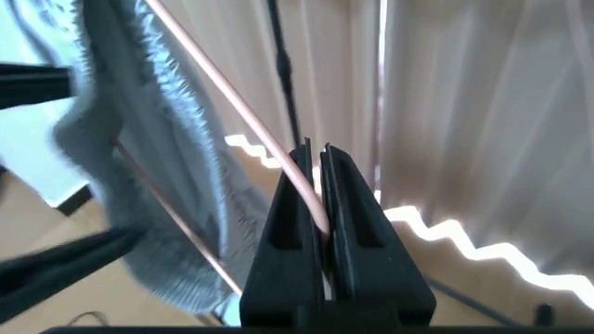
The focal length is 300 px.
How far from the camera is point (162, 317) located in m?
1.152

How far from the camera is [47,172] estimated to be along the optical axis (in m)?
1.585

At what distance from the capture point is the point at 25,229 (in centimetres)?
158.9

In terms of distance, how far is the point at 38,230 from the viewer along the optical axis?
156.7 centimetres

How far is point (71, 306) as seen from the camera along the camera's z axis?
1.254 meters

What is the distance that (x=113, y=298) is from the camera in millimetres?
1245

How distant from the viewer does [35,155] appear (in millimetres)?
1515
